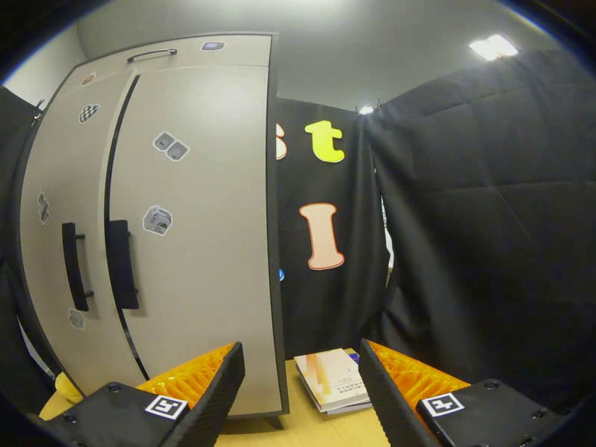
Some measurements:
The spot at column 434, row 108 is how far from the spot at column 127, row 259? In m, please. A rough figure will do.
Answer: 1.06 meters
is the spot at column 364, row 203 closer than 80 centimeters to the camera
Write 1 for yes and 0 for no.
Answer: 0
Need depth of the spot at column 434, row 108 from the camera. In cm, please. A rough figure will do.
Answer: 73 centimeters
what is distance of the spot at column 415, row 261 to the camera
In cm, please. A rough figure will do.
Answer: 86 centimeters
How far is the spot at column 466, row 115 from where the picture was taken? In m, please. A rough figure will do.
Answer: 0.60 meters
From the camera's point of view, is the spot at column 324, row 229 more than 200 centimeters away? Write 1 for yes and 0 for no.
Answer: 0
